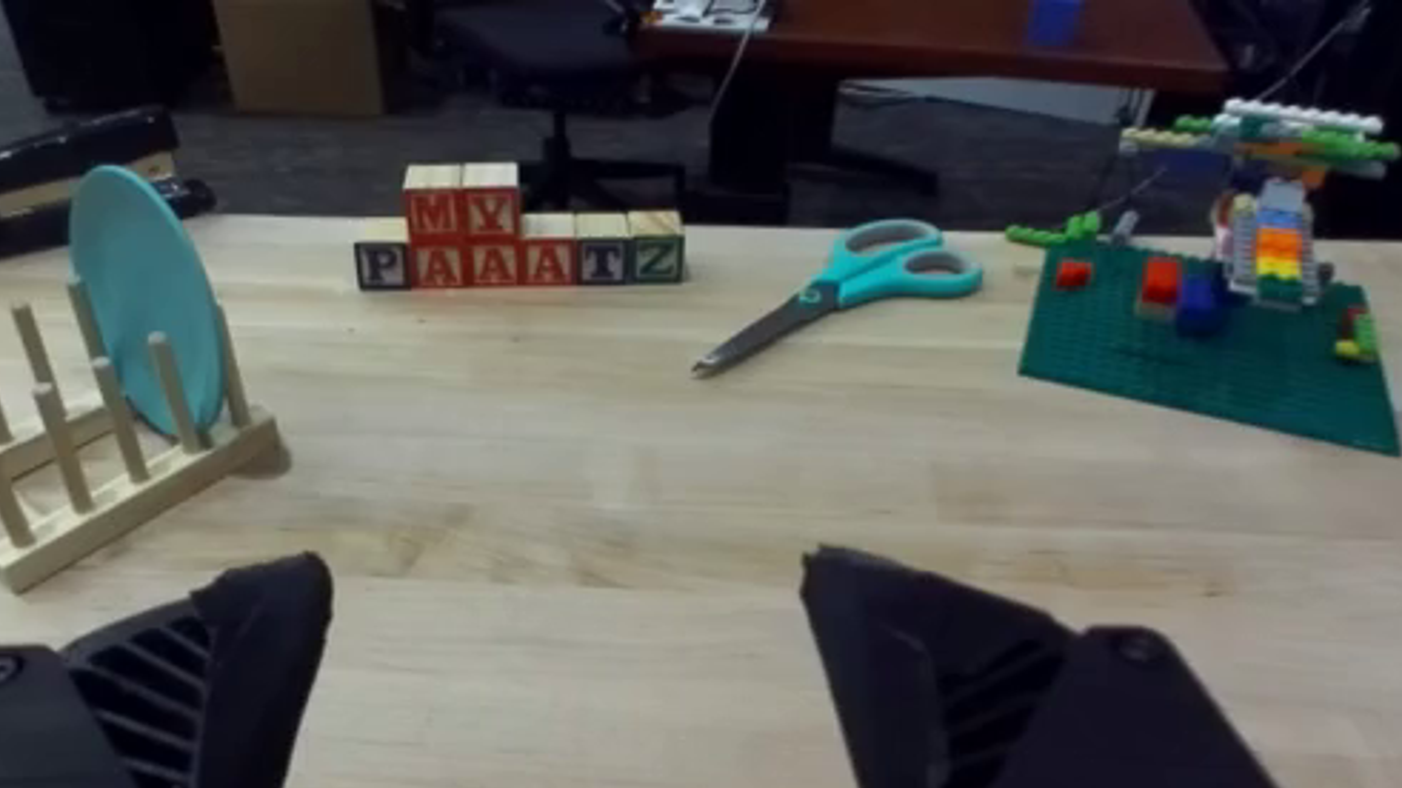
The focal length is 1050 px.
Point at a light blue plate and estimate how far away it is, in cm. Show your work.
Pixel: (138, 269)
Edges: (97, 168), (203, 427)
Apparent size = sqrt((203 - 97)^2 + (427 - 168)^2) = 280 px
Actual size ≈ 11.0 cm
Distance = focal length * actual size / apparent size = 1050 * 11.0 / 280 = 41.2 cm
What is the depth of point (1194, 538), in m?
0.421
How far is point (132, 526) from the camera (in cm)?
42.9
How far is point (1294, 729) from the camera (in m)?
0.349
